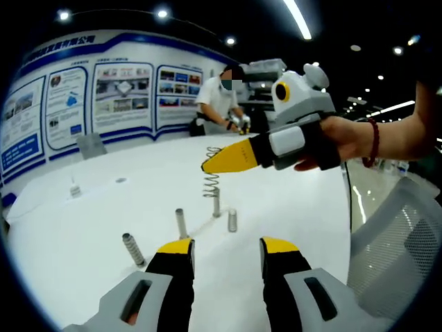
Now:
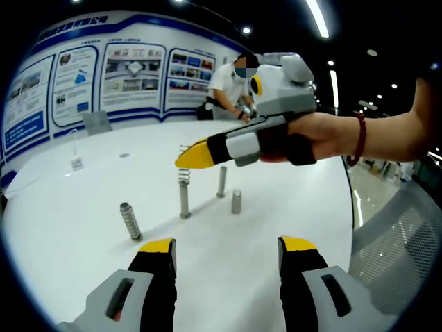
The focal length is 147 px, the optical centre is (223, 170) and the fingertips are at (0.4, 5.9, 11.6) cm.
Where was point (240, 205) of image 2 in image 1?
[236, 223]
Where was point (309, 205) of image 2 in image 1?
[305, 215]
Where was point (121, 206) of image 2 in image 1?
[123, 237]
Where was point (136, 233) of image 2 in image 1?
[140, 260]
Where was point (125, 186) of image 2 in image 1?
[124, 213]
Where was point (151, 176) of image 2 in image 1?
[149, 201]
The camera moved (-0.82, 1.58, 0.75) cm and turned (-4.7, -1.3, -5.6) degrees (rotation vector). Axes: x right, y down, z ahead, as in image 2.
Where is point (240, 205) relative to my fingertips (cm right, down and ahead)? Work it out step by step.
In image 1: (236, 223)
Lens distortion: small
With the camera's turn undone = (236, 223) rotated by (4.7, 1.3, 5.6) degrees = (234, 211)
Shift in x = 234 - 240 = -6 px, too small to triangulate
Depth by eye ~ 24.5 cm
Right of the camera ~ 2.8 cm
Down from the camera ~ 6.0 cm
From the fingertips = (right, down, depth) - fingertips = (2.8, 6.0, 24.5) - (0.4, 5.9, 11.6) = (2.4, 0.1, 12.9) cm
Is that point where the fingertips would close? no
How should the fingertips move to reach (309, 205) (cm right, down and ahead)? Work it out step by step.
In image 1: (305, 215)
Lens distortion: too large to triangulate
Depth by eye ~ 26.4 cm
Right of the camera ~ 17.8 cm
Down from the camera ~ 7.5 cm
From the fingertips = (right, down, depth) - fingertips = (17.8, 7.5, 26.4) - (0.4, 5.9, 11.6) = (17.4, 1.6, 14.8) cm
Is that point where the fingertips would close? no
